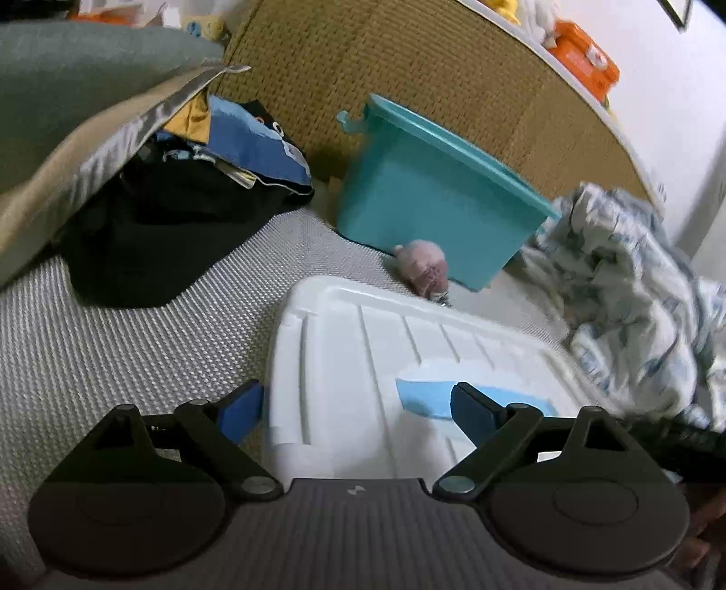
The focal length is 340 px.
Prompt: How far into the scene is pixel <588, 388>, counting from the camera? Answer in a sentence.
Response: The depth of pixel <588, 388> is 34.7 cm.

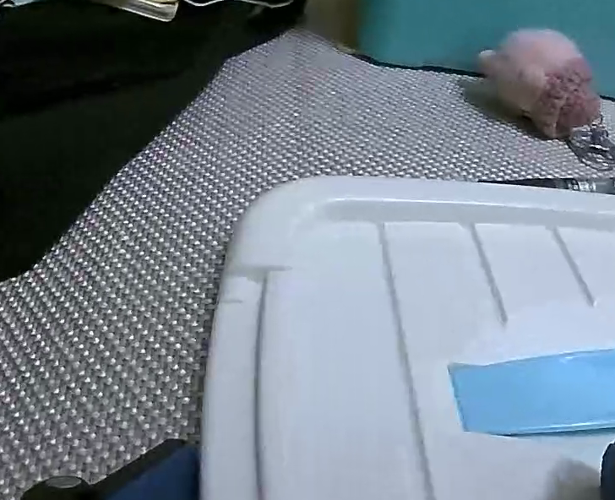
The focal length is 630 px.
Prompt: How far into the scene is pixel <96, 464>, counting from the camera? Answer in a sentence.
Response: The depth of pixel <96, 464> is 15.1 cm.

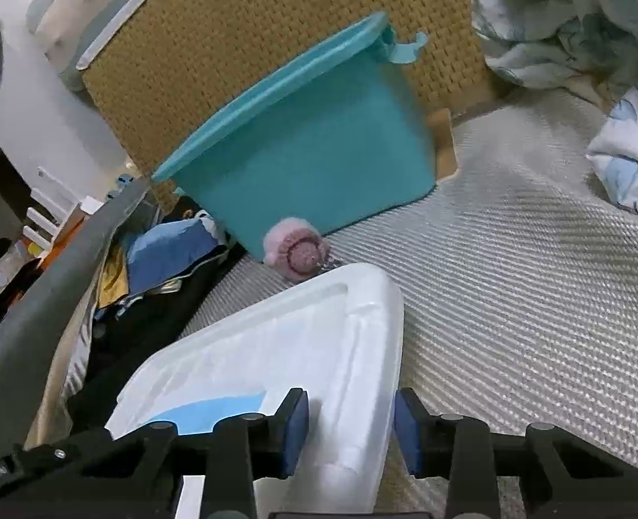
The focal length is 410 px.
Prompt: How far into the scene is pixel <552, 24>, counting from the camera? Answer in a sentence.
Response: The depth of pixel <552, 24> is 27.6 cm.

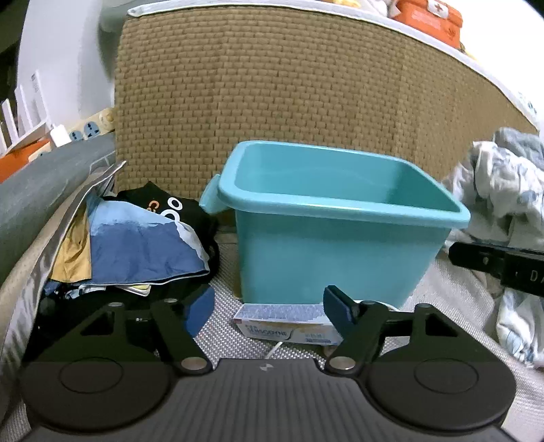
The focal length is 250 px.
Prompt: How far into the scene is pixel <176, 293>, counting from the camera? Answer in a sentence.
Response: The depth of pixel <176, 293> is 26.9 cm.

